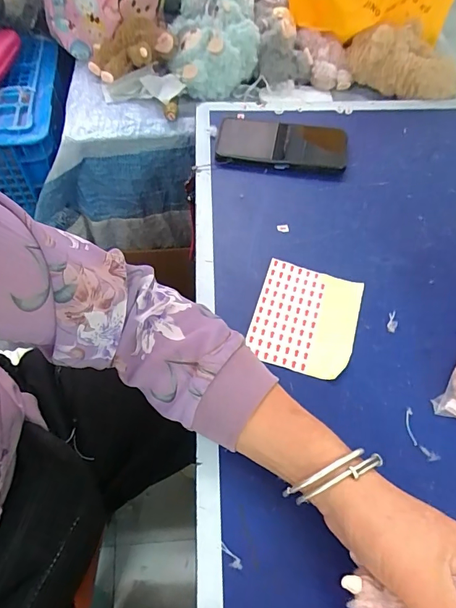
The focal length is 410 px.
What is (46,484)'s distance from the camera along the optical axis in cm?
36.1

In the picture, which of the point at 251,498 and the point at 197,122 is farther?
the point at 197,122

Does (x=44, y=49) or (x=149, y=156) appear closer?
(x=149, y=156)

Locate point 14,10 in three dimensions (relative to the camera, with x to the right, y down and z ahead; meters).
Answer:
(-0.339, -0.463, 0.664)

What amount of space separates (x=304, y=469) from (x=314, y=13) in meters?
0.687

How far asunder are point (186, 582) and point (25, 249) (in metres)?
0.722

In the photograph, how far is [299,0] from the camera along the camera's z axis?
67.4cm

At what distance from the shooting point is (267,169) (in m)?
0.521

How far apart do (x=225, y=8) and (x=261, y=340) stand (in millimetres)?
494

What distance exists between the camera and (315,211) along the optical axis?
0.499 meters

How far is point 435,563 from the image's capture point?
0.230 metres

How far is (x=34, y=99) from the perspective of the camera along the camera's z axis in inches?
24.25

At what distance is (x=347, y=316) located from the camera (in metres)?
0.710

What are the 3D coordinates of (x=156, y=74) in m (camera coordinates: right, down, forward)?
(-0.111, -0.351, 0.648)

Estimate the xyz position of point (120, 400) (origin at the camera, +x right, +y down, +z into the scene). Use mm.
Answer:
(-127, 114, 467)

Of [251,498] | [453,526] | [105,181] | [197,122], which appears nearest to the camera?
[453,526]

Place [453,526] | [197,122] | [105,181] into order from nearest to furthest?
1. [453,526]
2. [197,122]
3. [105,181]

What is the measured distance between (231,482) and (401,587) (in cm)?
13.4

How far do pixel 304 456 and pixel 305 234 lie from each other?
0.892 ft

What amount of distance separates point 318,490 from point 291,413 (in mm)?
56

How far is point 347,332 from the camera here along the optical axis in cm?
71.2

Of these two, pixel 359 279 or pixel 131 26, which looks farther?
pixel 131 26

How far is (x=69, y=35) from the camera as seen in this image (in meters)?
0.651
